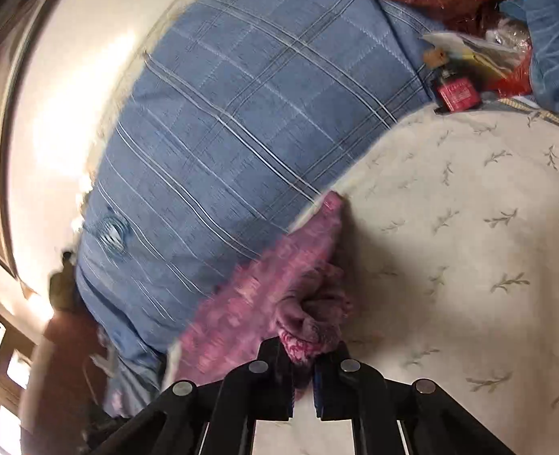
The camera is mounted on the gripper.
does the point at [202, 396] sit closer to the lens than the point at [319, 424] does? Yes
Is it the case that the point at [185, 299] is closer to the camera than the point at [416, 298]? No
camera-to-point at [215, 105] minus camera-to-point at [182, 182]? -6.7 cm
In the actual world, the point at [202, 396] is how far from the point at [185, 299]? 50.0 cm
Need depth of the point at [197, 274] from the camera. 47.9 cm
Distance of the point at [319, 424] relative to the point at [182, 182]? 40.5 cm
